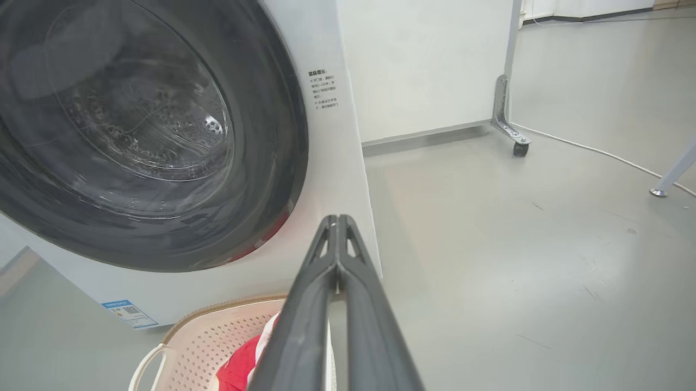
front-most of the spot at column 643, row 335, the spot at column 44, row 152: spot at column 44, row 152
front-most of the spot at column 52, row 129, the spot at column 626, row 138: spot at column 52, row 129
front-most of the spot at column 315, row 153, the spot at column 514, row 311: spot at column 315, row 153
the spot at column 147, row 190 depth estimate (inches): 16.9
distance between the spot at column 514, row 311 and the spot at column 147, row 190 (inches): 27.8
